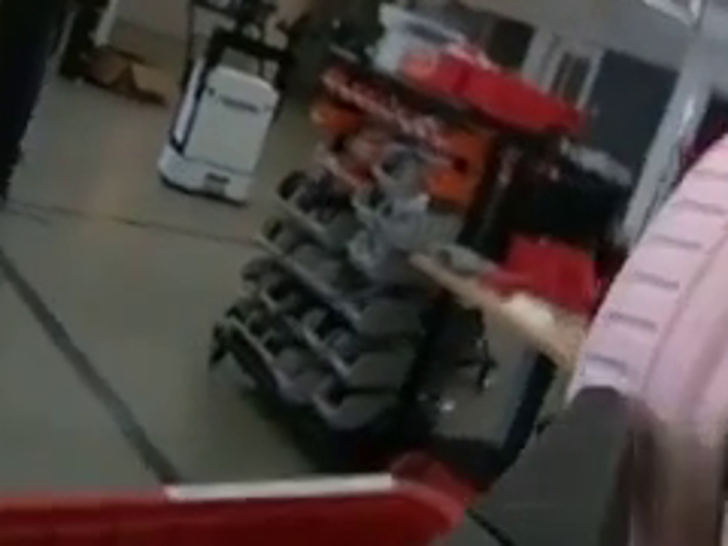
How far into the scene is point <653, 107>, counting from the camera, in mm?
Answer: 5273 mm
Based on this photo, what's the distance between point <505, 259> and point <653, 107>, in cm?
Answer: 261.6 cm
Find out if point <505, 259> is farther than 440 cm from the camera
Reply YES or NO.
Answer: NO
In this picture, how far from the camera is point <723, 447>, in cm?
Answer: 9.3 cm
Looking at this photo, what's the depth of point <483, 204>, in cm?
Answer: 311.7 cm
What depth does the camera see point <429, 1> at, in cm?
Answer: 561.1 cm
